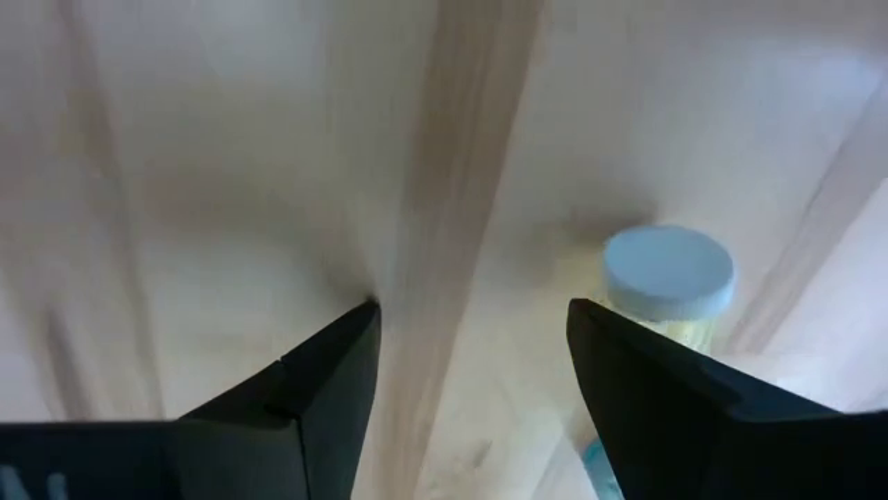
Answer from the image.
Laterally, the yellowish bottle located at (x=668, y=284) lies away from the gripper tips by 0.04m to the right.
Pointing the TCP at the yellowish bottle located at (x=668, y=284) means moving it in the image up.
